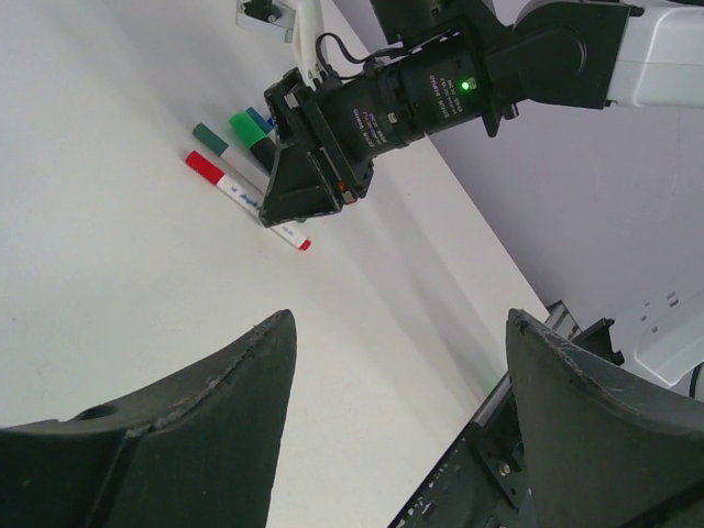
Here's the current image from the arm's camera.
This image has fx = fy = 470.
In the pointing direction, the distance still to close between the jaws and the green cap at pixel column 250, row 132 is 295 mm.
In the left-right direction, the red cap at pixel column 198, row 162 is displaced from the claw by 166 mm to the left.
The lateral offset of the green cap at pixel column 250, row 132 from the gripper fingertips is 143 mm to the left.
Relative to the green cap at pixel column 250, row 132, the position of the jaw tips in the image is lower.
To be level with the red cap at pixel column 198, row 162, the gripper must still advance 227 mm.
